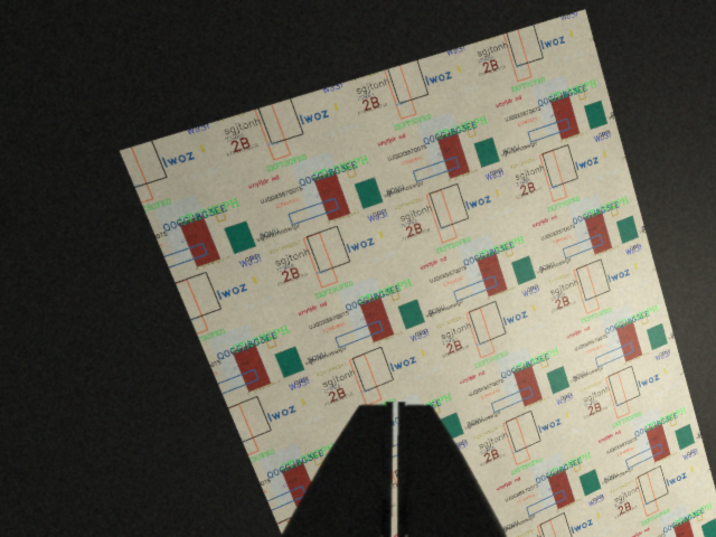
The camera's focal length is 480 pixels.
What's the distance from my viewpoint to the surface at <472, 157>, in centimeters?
21.2 centimeters
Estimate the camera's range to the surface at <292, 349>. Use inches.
8.3 inches
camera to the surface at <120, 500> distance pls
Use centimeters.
20.9 centimeters
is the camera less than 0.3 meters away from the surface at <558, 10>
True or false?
true
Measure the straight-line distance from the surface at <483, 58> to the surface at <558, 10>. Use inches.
1.7 inches
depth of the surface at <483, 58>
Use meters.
0.209 meters
